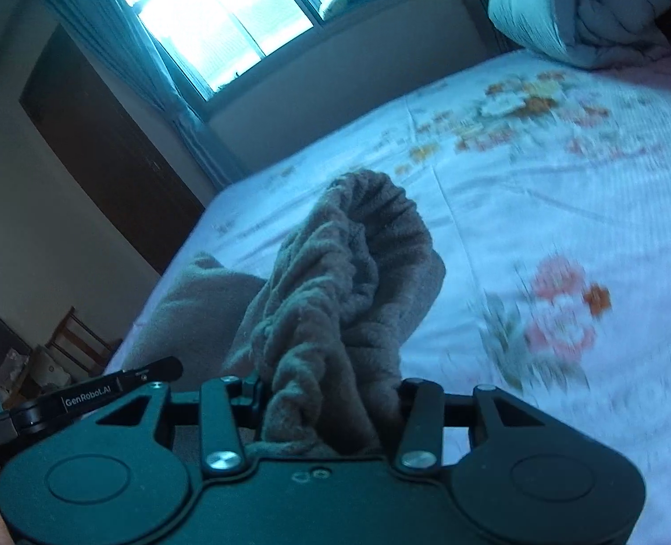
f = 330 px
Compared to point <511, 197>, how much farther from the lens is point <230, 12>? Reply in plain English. That's about 1.09 metres.
